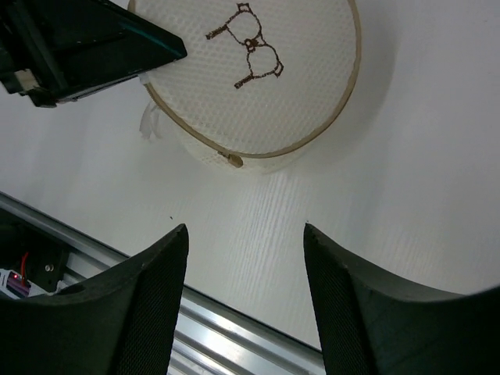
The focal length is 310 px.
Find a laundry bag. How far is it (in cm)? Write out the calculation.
Pixel: (264, 80)
Opposite edges: (145, 86), (354, 86)
Span in the image = 354 - 145 = 209 px
Physical span: about 15.4 cm
Distance from the camera = focal length * physical span / span in the image = 310 * 15.4 / 209 = 22.8 cm
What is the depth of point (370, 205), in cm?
27.5
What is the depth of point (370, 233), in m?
0.274
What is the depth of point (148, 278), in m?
0.089
